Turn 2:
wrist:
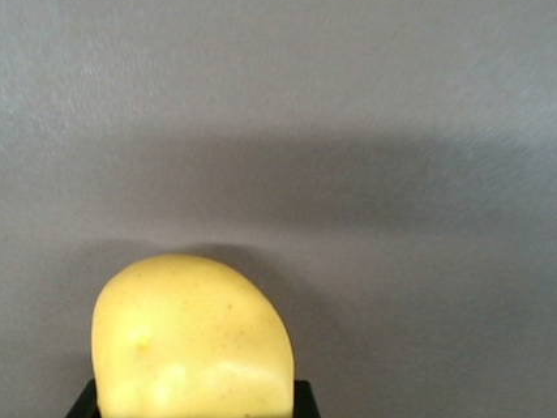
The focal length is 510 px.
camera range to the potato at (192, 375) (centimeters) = 12
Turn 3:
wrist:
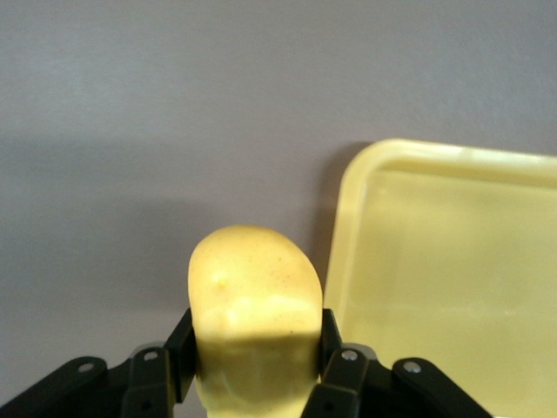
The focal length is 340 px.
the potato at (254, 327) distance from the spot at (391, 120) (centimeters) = 19
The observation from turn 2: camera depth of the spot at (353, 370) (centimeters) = 17
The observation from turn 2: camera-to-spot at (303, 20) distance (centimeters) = 16
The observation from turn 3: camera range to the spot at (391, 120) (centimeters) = 25
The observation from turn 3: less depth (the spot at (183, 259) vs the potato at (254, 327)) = potato at (254, 327)
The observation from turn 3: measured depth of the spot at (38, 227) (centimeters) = 28
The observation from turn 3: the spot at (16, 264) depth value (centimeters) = 29
